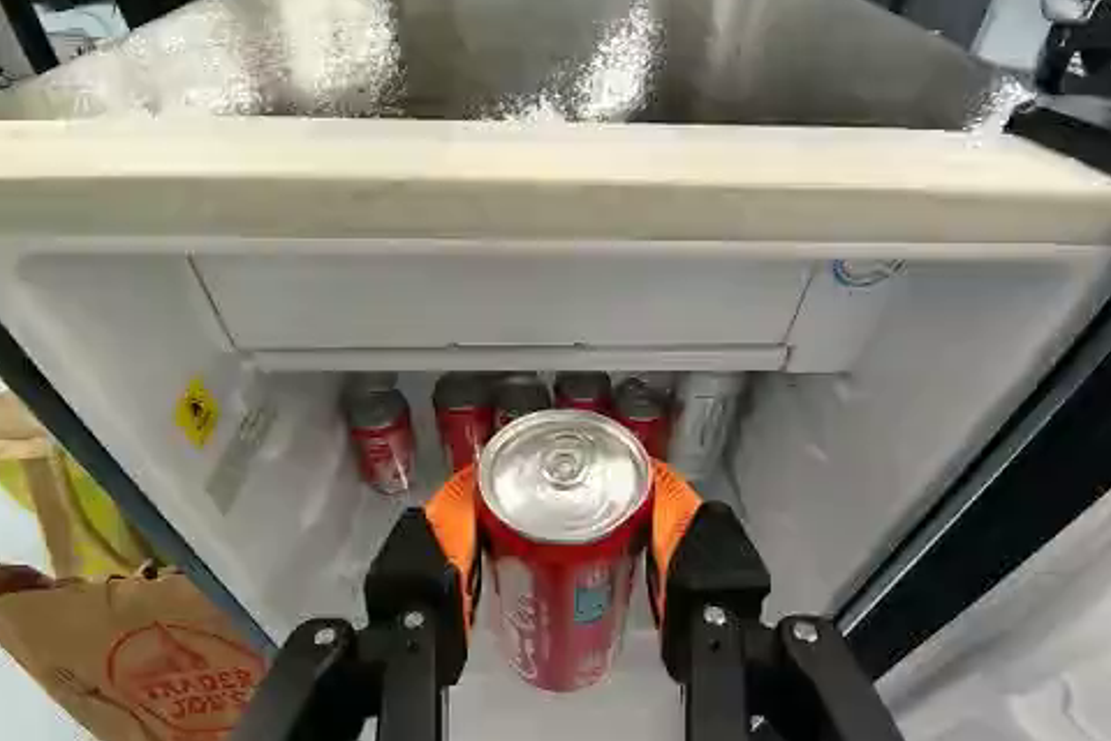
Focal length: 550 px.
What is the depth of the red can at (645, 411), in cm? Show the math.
True size ≈ 6.5 cm
Edges: (620, 384), (667, 435)
Size in pixels = √((667 − 620)² + (435 − 384)²) = 69 px
Depth = focal length × true size / size in pixels = 550 × 6.5 / 69 = 51.8 cm
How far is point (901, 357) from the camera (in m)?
0.308
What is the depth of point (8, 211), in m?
0.174
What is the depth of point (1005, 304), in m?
0.237
